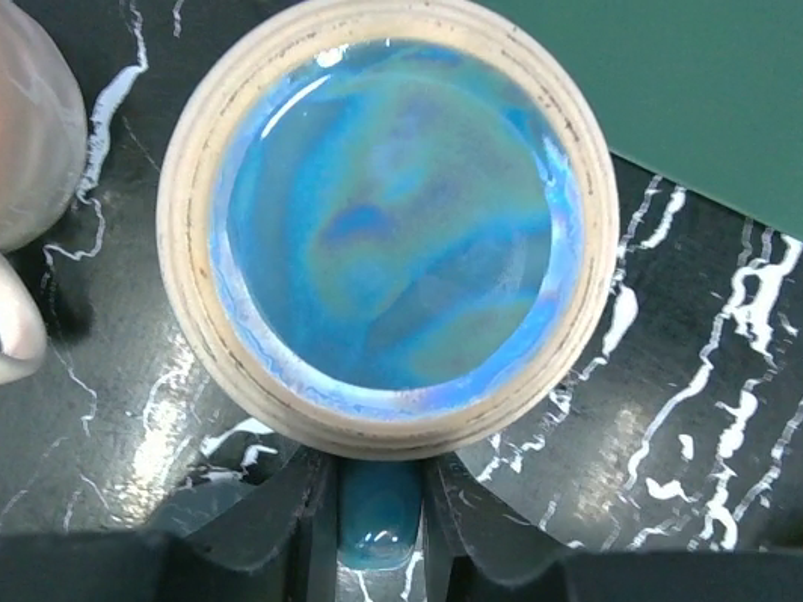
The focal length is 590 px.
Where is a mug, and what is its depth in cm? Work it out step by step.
Location: (388, 207)
Edges: (249, 33), (525, 411)
Size in pixels = sqrt((525 - 249)^2 + (411 - 33)^2) = 468 px
Real size: about 8.4 cm
Depth = focal length * real size / size in pixels = 590 * 8.4 / 468 = 10.6 cm
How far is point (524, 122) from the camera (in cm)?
10.4
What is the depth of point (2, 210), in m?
0.16
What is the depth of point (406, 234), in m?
0.11
